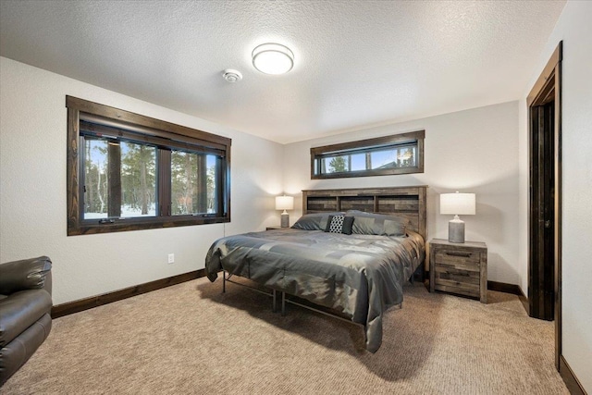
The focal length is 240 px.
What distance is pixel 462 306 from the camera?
99.7 inches

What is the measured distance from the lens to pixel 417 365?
162cm

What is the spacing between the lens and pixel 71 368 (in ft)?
5.26

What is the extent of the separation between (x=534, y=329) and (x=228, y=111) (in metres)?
3.99

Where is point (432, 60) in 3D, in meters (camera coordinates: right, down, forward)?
(1.20, -1.20, 2.11)

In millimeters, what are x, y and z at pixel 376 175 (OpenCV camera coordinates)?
(1332, -365, 3955)

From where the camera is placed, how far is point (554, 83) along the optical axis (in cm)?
179

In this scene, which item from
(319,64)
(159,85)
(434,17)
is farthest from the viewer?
(159,85)

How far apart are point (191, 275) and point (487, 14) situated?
4097 mm

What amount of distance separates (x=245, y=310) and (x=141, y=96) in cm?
274

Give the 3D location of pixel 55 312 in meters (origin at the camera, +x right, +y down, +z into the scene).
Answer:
(-2.30, 1.09, 2.29)

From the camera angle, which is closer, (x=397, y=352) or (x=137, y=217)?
(x=397, y=352)

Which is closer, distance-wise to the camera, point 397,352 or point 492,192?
point 397,352

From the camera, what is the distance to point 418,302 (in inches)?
104

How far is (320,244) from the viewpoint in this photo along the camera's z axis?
97.0 inches

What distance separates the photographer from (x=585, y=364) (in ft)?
4.16

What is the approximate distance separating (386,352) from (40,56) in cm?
372

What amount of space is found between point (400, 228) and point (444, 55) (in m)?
1.90

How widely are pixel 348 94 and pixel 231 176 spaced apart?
7.39ft

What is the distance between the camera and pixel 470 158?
126 inches

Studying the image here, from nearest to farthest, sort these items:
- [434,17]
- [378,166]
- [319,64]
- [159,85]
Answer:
[434,17] → [319,64] → [159,85] → [378,166]

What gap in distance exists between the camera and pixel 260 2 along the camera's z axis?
150cm

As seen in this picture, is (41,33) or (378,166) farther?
(378,166)
